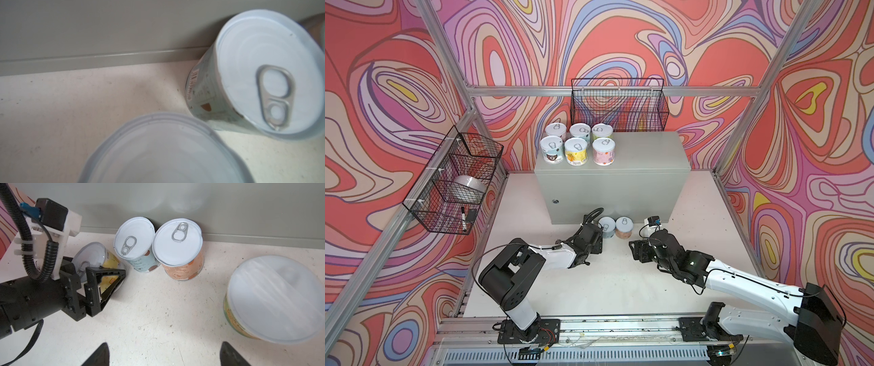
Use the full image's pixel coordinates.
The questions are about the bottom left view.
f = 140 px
side offset from the gripper to the capped can at (x=275, y=300): Right by 4.0 inches
the pale blue can at (x=134, y=243) distance from fingertips: 6.6 inches
the orange can at (x=178, y=245) distance to camera: 8.1 inches
alignment offset from the gripper's centerline to the orange can at (x=178, y=245): Right by 1.0 inches, then up by 0.9 inches
